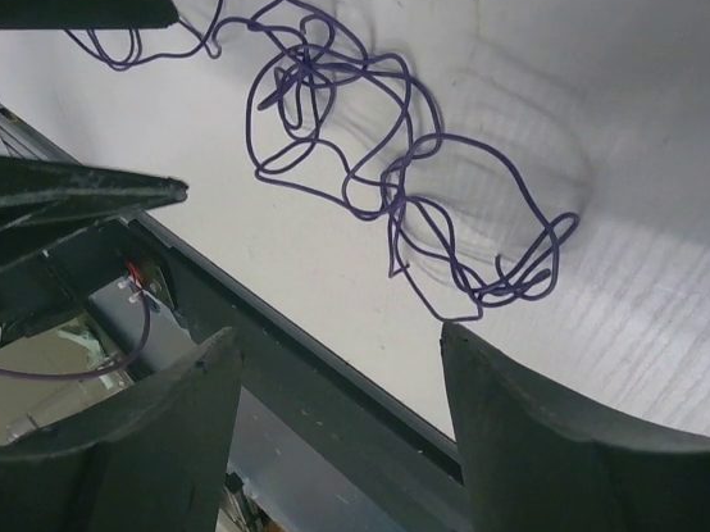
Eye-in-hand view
The spot at pixel [511, 440] has a depth from the camera of 3.5 inches.
In camera coordinates, the spot at pixel [318, 359] has a depth of 14.5 inches.
The spot at pixel [618, 289] lies at roughly 6.6 inches from the camera.
The picture puts the spot at pixel [409, 109] at a depth of 7.4 inches.
Measured from the camera, the spot at pixel [191, 19] sits behind the spot at pixel [596, 108] by 4.2 inches.
Taking depth into account, the spot at pixel [131, 313] and the spot at pixel [318, 359] are 17.6 inches apart.
